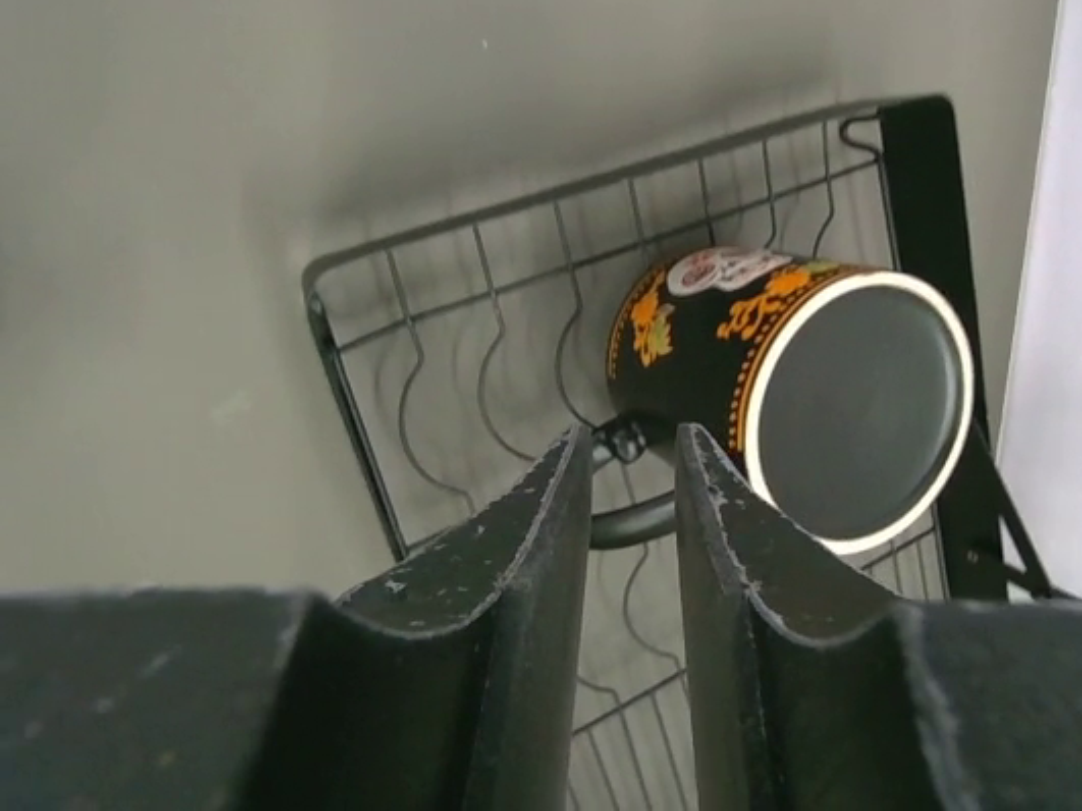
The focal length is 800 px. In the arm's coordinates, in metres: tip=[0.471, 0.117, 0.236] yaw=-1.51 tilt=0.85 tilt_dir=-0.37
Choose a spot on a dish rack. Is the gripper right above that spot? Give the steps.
Dish rack: pixel (459, 327)
Where the gripper would land: (428, 323)
Gap right in the picture ≈ 0.013 m
Gap up in the picture ≈ -0.002 m
Picture right, in the arm's axes = (cos(yaw), sin(yaw)) = (cos(-1.51), sin(-1.51)) = (0.061, -0.998)
Picture up, in the arm's axes = (-sin(yaw), cos(yaw)) = (0.998, 0.061)
Move = gap right * picture right + gap up * picture up = 0.013 * (0.061, -0.998) + (-0.002) * (0.998, 0.061) = (-0.001, -0.013) m
New position = tip + move = (0.471, 0.117) + (-0.001, -0.013) = (0.470, 0.104) m
Distance to move = sqrt((-0.001)^2 + (-0.013)^2) = 0.013 m
Lined up (within 0.02 m)? 0.013 < 0.02, so yes
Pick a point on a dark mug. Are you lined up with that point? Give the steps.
Dark mug: pixel (826, 371)
Where the gripper would land: (428, 323)
Gap right in the picture ≈ 0.109 m
Gap up in the picture ≈ -0.008 m
Picture right, in the arm's axes = (cos(yaw), sin(yaw)) = (cos(-1.51), sin(-1.51)) = (0.061, -0.998)
Picture up, in the arm's axes = (-sin(yaw), cos(yaw)) = (0.998, 0.061)
Move = gap right * picture right + gap up * picture up = 0.109 * (0.061, -0.998) + (-0.008) * (0.998, 0.061) = (-0.001, -0.109) m
New position = tip + move = (0.471, 0.117) + (-0.001, -0.109) = (0.470, 0.008) m
Distance to move = sqrt((-0.001)^2 + (-0.109)^2) = 0.109 m
Lined up (within 0.02 m)? 0.109 >= 0.02, so no
